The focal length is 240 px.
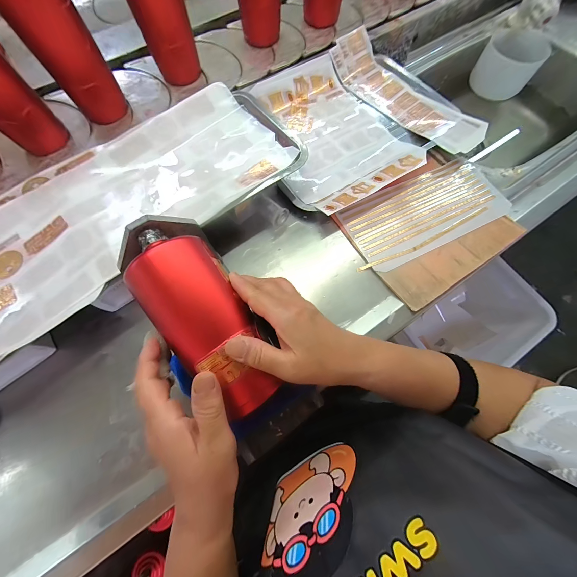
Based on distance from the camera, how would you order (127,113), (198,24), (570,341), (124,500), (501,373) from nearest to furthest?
1. (501,373)
2. (124,500)
3. (127,113)
4. (198,24)
5. (570,341)

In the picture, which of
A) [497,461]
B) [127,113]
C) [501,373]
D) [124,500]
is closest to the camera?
[497,461]

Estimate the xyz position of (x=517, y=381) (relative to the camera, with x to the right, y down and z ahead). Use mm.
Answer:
(234, 96, 249)

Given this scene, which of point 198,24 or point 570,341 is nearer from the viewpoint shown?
point 198,24

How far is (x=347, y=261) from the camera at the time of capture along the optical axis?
36.0 cm

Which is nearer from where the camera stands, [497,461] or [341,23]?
[497,461]

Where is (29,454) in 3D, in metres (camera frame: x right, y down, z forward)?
(-0.311, 0.199, 0.291)

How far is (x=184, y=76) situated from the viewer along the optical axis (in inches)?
17.70

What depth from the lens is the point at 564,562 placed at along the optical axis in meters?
0.117

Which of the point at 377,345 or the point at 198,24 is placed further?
the point at 198,24

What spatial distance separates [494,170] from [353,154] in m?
0.246

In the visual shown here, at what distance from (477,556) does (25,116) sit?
0.673 m

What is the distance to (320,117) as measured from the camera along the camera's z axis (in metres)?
0.453

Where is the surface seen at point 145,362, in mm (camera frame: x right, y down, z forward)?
(-121, 63, 206)

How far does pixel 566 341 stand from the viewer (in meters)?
1.018

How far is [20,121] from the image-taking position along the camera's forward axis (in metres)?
0.358

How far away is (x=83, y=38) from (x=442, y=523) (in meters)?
0.654

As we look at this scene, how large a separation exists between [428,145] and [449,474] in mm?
448

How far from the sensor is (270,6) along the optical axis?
1.466 ft

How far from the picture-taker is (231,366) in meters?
0.206

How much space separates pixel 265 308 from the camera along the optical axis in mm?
215

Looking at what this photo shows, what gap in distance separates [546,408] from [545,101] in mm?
733

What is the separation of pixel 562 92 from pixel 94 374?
1019 millimetres
